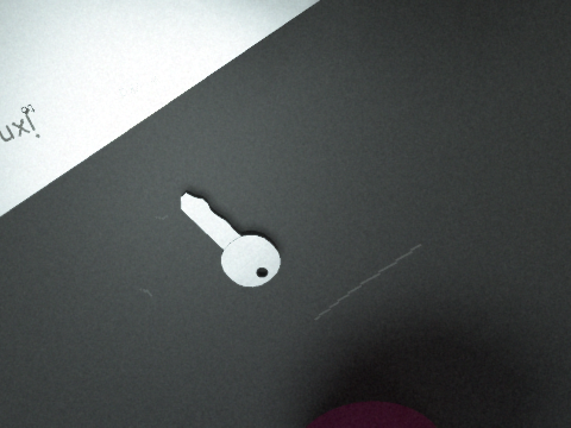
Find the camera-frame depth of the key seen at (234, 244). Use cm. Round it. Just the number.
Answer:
21
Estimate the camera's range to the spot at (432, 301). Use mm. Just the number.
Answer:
223
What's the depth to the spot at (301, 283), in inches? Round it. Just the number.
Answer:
9
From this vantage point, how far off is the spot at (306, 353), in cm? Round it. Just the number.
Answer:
23
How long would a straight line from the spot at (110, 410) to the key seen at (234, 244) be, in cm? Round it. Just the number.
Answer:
9
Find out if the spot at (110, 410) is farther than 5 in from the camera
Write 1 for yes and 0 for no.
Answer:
1
